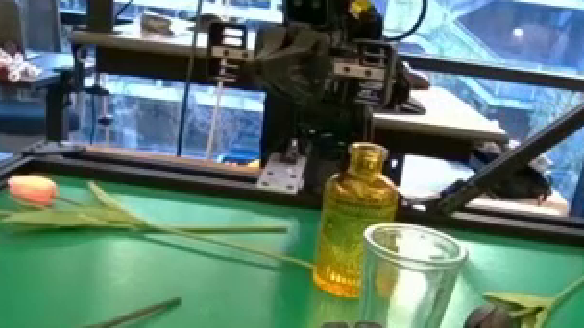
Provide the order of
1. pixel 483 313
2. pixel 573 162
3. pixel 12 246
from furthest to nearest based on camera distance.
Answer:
pixel 573 162, pixel 12 246, pixel 483 313

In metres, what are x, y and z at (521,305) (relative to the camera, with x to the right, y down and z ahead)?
(0.211, 0.130, 0.558)

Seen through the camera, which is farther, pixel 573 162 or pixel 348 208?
pixel 573 162

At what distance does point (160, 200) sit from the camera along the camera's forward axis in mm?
749

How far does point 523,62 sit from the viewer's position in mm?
3600

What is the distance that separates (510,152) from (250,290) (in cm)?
40.4

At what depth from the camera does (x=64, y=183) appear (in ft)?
2.537

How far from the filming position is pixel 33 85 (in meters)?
2.317

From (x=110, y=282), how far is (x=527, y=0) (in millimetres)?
3498

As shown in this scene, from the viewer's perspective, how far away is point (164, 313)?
483 millimetres

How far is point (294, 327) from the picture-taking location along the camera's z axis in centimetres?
48.8

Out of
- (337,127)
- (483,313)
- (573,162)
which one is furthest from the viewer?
(573,162)

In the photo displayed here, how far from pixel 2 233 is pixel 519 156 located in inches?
23.19

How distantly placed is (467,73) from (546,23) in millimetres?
501

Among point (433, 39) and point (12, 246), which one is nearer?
point (12, 246)

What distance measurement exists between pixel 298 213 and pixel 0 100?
2.281 meters

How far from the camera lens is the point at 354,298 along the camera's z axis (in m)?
0.551

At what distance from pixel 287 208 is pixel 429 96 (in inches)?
31.76

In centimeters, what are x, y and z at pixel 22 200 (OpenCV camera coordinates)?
(-29.3, 4.1, 67.6)

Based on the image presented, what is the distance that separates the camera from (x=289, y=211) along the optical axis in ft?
2.524

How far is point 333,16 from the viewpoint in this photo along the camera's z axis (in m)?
0.586

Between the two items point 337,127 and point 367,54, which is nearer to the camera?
point 367,54

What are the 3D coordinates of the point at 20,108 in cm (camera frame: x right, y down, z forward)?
(-114.2, -22.8, 265.9)
